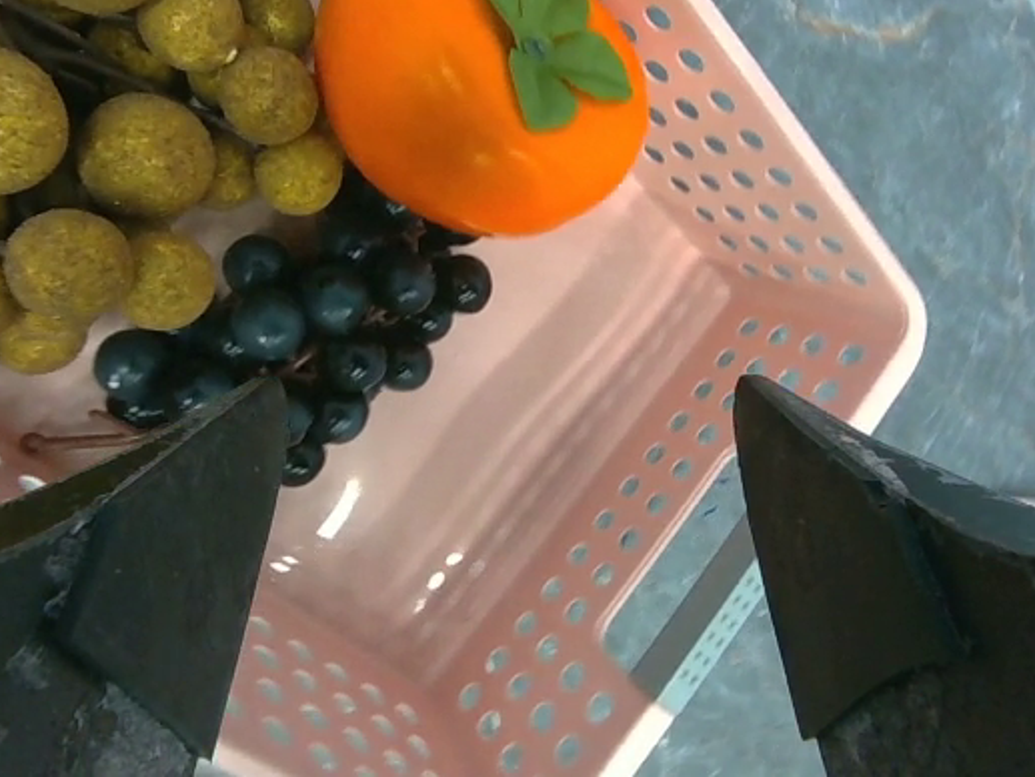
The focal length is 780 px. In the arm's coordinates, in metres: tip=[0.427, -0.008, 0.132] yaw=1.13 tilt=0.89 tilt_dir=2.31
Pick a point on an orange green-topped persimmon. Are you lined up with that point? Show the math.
Orange green-topped persimmon: at (487, 95)
Going straight down, the gripper lands at: (384, 341)
Gap right in the picture ≈ 0.007 m
Gap up in the picture ≈ 0.061 m
Picture right, in the arm's axes = (cos(yaw), sin(yaw)) = (cos(1.13), sin(1.13)) = (0.427, 0.904)
Picture up, in the arm's axes = (-sin(yaw), cos(yaw)) = (-0.904, 0.427)
Move = gap right × picture right + gap up × picture up = 0.007 × (0.427, 0.904) + 0.061 × (-0.904, 0.427) = (-0.052, 0.032) m
Target = tip + move = (0.427, -0.008) + (-0.052, 0.032) = (0.375, 0.024) m
Length of the move = √((-0.052)² + 0.032²) = 0.061 m
Lined up (within 0.02 m)? 0.061 ≥ 0.02, so no
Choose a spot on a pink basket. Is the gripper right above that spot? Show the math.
Pink basket: at (451, 575)
Going straight down, the gripper lands at: (384, 341)
Gap right in the picture ≈ 0.031 m
Gap up in the picture ≈ -0.088 m
Picture right, in the arm's axes = (cos(yaw), sin(yaw)) = (cos(1.13), sin(1.13)) = (0.427, 0.904)
Picture up, in the arm's axes = (-sin(yaw), cos(yaw)) = (-0.904, 0.427)
Move = gap right × picture right + gap up × picture up = 0.031 × (0.427, 0.904) + (-0.088) × (-0.904, 0.427) = (0.093, -0.010) m
Target = tip + move = (0.427, -0.008) + (0.093, -0.010) = (0.520, -0.018) m
Length of the move = √(0.093² + (-0.010)²) = 0.094 m
Lined up (within 0.02 m)? 0.094 ≥ 0.02, so no
